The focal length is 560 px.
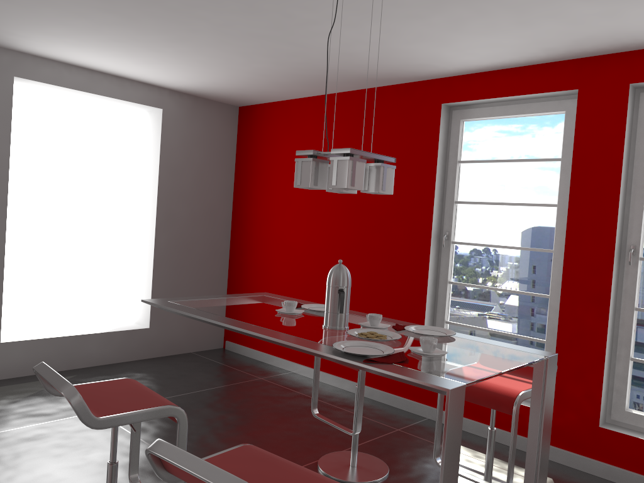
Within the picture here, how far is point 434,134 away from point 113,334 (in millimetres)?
3352

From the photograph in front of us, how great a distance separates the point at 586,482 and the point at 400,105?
295 cm

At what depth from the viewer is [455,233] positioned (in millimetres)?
4293

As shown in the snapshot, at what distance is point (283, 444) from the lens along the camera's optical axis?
3564mm

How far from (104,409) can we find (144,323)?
3661mm

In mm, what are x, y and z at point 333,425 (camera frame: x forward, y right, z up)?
(3164, 66, -1043)

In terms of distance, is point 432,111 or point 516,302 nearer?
point 516,302

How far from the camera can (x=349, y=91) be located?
4.89 meters

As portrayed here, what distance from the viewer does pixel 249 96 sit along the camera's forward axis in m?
5.41

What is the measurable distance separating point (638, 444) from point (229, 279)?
158 inches

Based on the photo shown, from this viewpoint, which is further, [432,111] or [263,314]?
[432,111]

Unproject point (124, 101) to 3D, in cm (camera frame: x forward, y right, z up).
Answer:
(506, -179, 127)

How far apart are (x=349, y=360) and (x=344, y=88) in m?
3.48

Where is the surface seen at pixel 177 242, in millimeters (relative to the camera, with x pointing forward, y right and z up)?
(5531, -1438, -9)

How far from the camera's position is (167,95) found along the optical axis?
533cm

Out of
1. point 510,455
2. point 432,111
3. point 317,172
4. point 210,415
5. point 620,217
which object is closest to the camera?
point 317,172

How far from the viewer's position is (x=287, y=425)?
154 inches

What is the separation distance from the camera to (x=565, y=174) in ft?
12.2

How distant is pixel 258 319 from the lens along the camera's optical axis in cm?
240

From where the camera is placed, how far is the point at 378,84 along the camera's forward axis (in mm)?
4600

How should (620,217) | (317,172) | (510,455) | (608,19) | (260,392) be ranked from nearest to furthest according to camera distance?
(317,172)
(510,455)
(608,19)
(620,217)
(260,392)

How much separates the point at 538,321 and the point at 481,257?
0.61 metres

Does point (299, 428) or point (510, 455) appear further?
point (299, 428)
